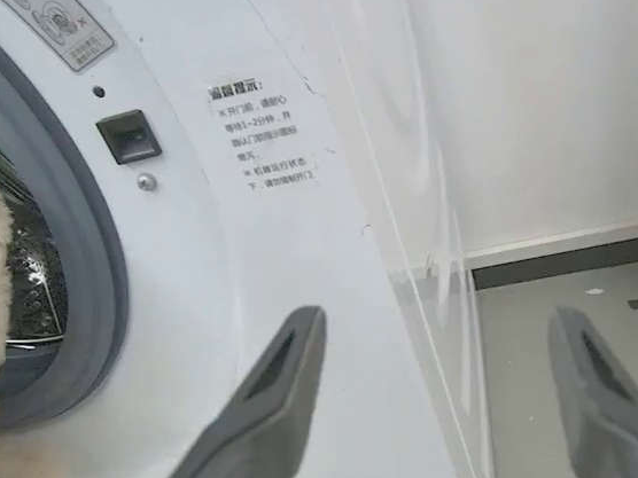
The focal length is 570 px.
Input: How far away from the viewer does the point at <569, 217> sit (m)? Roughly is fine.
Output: Estimated at 0.79 m.
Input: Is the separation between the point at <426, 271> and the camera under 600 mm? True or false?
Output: true
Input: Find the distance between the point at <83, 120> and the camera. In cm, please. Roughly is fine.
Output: Roughly 29 cm.
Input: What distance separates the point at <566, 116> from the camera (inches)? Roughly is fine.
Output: The camera is 28 in from the point at <566, 116>.
